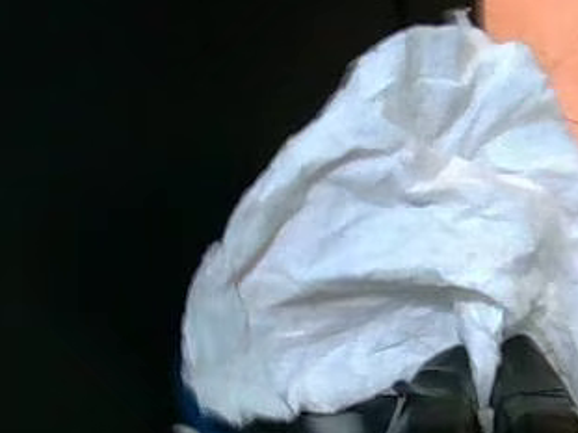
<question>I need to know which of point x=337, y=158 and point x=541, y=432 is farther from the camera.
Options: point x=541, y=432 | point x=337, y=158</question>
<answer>point x=337, y=158</answer>
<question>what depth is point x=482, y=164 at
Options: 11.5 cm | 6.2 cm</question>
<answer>11.5 cm</answer>
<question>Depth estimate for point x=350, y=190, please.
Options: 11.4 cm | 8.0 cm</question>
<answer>11.4 cm</answer>
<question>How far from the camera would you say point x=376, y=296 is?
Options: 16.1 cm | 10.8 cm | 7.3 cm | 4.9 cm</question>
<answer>10.8 cm</answer>
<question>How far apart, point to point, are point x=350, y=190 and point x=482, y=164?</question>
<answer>2.1 cm.</answer>
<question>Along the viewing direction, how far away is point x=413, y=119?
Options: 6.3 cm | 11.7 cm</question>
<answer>11.7 cm</answer>
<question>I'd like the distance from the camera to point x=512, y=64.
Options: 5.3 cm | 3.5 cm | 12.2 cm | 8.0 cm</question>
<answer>12.2 cm</answer>
